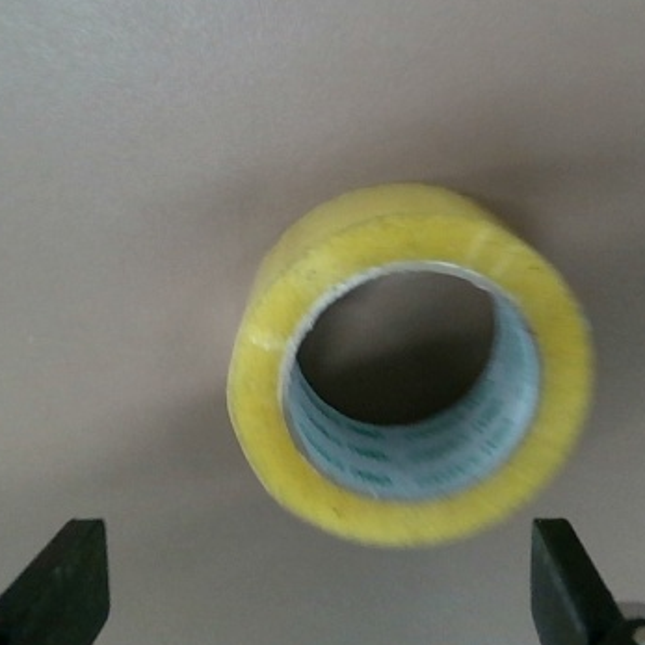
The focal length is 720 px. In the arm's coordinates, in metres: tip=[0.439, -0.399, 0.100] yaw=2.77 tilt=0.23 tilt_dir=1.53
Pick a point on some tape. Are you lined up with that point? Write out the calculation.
Tape: at (428, 482)
Going straight down, the gripper lands at: (316, 362)
Error right in the picture ≈ 0.033 m
Error up in the picture ≈ -0.021 m
Picture right, in the arm's axes = (cos(yaw), sin(yaw)) = (cos(2.77), sin(2.77)) = (-0.932, 0.363)
Picture up, in the arm's axes = (-sin(yaw), cos(yaw)) = (-0.363, -0.932)
Move = error right · picture right + error up · picture up = 0.033 · (-0.932, 0.363) + (-0.021) · (-0.363, -0.932) = (-0.023, 0.032) m
New position = tip + move = (0.439, -0.399) + (-0.023, 0.032) = (0.416, -0.367) m
Distance to move = √((-0.023)² + 0.032²) = 0.039 m
Lined up (within 0.02 m)? 0.039 ≥ 0.02, so no
